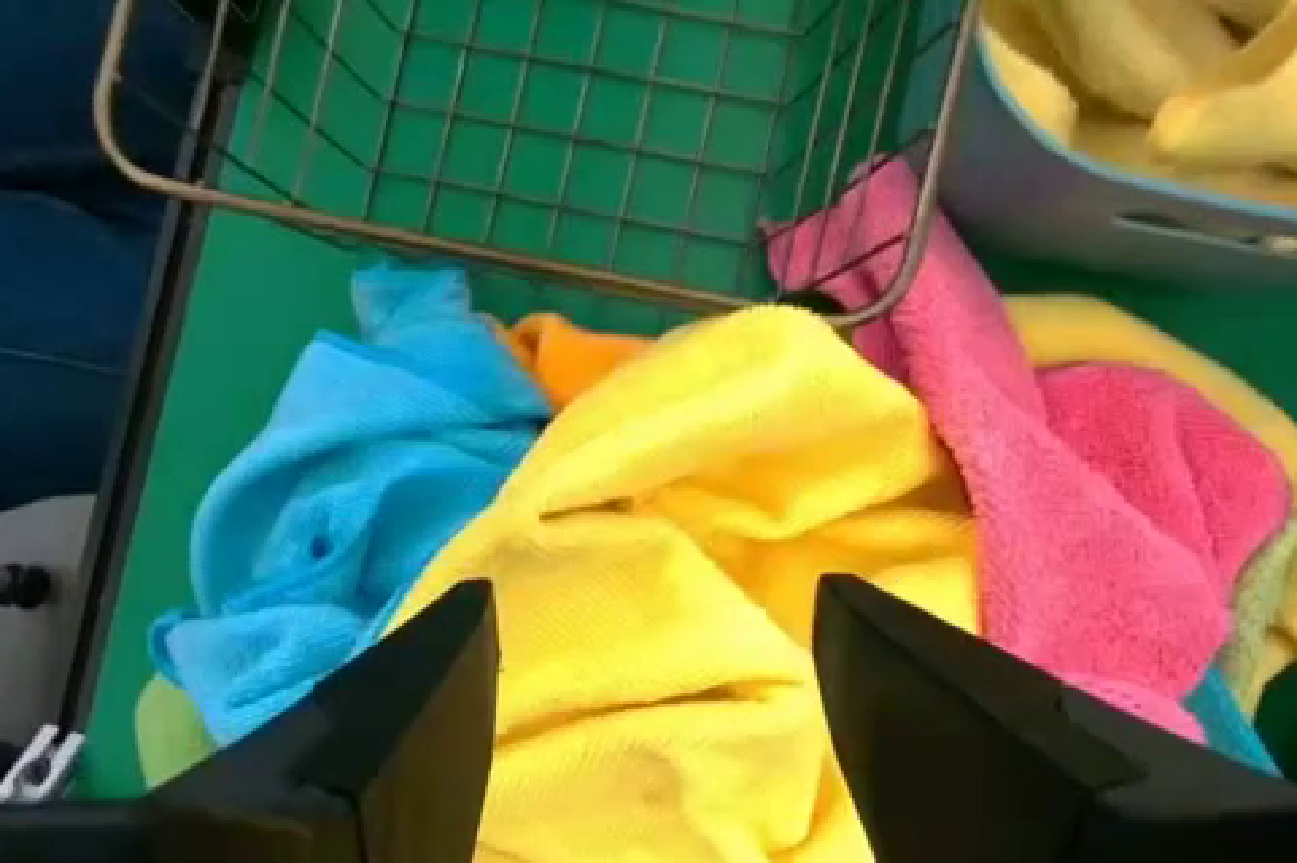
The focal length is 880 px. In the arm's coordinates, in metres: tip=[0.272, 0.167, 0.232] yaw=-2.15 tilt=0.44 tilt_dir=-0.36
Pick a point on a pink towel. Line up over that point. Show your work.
Pink towel: at (1125, 629)
Where the gripper would land: (659, 591)
Offset right in the image ≈ 0.129 m
Offset up in the image ≈ -0.013 m
Image right, in the arm's axes = (cos(yaw), sin(yaw)) = (cos(-2.15), sin(-2.15)) = (-0.547, -0.837)
Image up, in the arm's axes = (-sin(yaw), cos(yaw)) = (0.837, -0.547)
Move = offset right × image right + offset up × image up = 0.129 × (-0.547, -0.837) + (-0.013) × (0.837, -0.547) = (-0.081, -0.101) m
Target = tip + move = (0.272, 0.167) + (-0.081, -0.101) = (0.191, 0.066) m
Distance to move = √((-0.081)² + (-0.101)²) = 0.129 m
Lined up to begin with (within 0.02 m)? 0.129 ≥ 0.02, so no
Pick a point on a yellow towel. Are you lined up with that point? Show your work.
Yellow towel: at (742, 473)
Where the gripper would land: (659, 591)
Offset right in the image ≈ 0.020 m
Offset up in the image ≈ 0.028 m
Image right, in the arm's axes = (cos(yaw), sin(yaw)) = (cos(-2.15), sin(-2.15)) = (-0.547, -0.837)
Image up, in the arm's axes = (-sin(yaw), cos(yaw)) = (0.837, -0.547)
Move = offset right × image right + offset up × image up = 0.020 × (-0.547, -0.837) + 0.028 × (0.837, -0.547) = (0.012, -0.032) m
Target = tip + move = (0.272, 0.167) + (0.012, -0.032) = (0.284, 0.135) m
Distance to move = √(0.012² + (-0.032)²) = 0.034 m
Lined up (within 0.02 m)? 0.034 ≥ 0.02, so no
